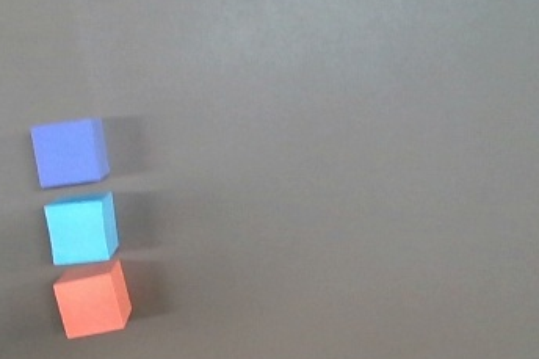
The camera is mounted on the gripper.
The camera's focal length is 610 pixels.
What gripper opening do I need for the blue block at (69, 149) (centimetres)?
Answer:
7.0cm
Please compute the straight-line distance between the orange block at (91, 292) and the blue block at (69, 149). Report lengths in centimetres.
Answer:
14.7cm
